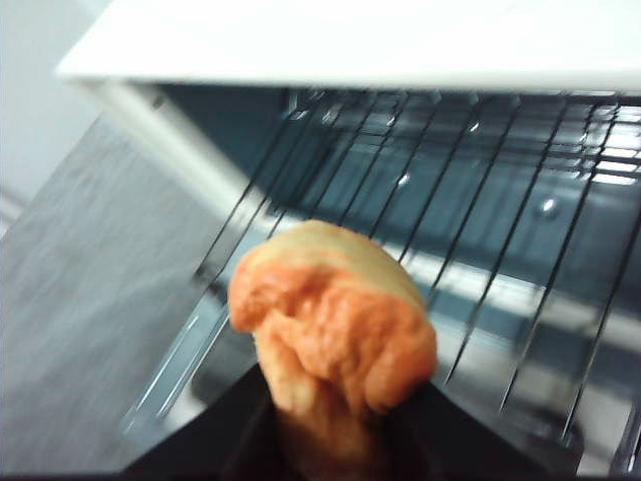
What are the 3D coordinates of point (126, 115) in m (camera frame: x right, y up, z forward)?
(-0.109, 0.071, 0.261)

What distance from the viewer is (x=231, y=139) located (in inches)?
12.08

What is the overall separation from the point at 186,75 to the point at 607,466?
0.24 meters

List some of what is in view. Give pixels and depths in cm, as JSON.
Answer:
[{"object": "rack", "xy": [484, 231], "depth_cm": 28.1}, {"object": "bread", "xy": [332, 334], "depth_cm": 7.9}]

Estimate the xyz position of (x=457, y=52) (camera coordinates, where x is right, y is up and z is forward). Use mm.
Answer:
(31, 43, 104)

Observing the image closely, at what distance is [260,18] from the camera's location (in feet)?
0.52

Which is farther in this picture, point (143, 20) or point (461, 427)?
point (143, 20)

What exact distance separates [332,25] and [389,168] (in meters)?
0.22

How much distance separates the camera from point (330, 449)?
8.2 cm

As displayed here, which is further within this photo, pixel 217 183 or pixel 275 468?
pixel 217 183

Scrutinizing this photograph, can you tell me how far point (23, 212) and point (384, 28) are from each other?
0.70 metres

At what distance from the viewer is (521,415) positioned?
23.3 centimetres

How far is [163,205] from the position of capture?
0.50 m

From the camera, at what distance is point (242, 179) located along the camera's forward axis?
32.1 centimetres

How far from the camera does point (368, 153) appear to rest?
36.1 cm

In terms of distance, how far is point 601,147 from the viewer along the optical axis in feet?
0.87

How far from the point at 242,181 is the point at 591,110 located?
0.23m

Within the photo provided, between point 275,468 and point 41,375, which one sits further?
point 41,375
